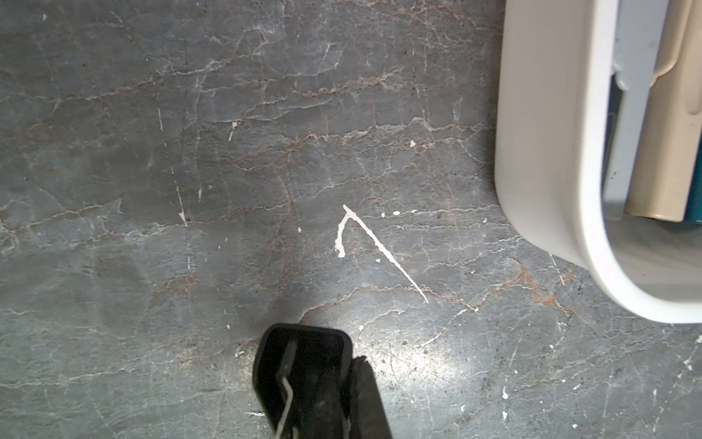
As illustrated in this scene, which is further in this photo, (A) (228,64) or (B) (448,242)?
(B) (448,242)

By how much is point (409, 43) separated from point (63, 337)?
0.21 meters

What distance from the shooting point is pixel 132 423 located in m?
0.16

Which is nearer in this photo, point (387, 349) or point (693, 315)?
point (693, 315)

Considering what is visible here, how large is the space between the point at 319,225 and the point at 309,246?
0.01 metres

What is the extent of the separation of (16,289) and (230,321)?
0.09 meters

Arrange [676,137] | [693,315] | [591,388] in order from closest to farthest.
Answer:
1. [693,315]
2. [676,137]
3. [591,388]

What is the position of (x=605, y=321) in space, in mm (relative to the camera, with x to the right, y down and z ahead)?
(162, 61, 209)

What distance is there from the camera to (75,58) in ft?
0.42

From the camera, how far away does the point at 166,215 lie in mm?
145

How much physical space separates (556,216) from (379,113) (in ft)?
0.29

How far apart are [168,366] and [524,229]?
0.18 meters

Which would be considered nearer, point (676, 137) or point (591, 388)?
point (676, 137)

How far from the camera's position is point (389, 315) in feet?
0.58

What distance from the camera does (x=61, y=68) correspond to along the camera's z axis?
0.13 m

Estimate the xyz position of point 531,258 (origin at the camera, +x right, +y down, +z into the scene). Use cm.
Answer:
(10.6, 2.1, 19.0)

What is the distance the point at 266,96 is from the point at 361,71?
4.7 cm

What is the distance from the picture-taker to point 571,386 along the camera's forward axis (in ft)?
0.69

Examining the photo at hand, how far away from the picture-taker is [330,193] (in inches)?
6.27

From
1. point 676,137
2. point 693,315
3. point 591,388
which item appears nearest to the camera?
point 693,315

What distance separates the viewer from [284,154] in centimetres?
15.2

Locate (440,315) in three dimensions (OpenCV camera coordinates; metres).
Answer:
(0.050, 0.050, 0.183)

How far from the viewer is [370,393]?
86 mm
